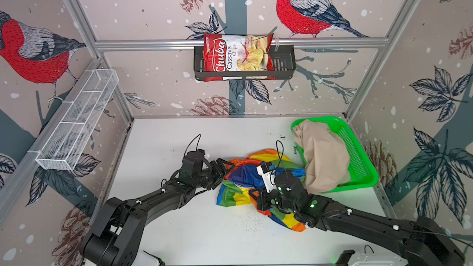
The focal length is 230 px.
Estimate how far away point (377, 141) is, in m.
1.052
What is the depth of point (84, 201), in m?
0.902
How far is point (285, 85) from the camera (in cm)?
116.1
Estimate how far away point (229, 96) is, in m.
1.222
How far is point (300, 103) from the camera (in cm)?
125.2
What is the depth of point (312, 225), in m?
0.596
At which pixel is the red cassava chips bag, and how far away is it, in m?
(234, 60), 0.911 m
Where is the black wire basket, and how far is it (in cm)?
(283, 58), 98.0 cm
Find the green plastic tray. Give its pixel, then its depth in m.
(362, 173), 0.964 m
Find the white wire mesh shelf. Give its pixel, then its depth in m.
(77, 116), 0.810 m
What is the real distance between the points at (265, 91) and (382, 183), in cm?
68.3
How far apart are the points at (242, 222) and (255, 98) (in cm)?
64.4
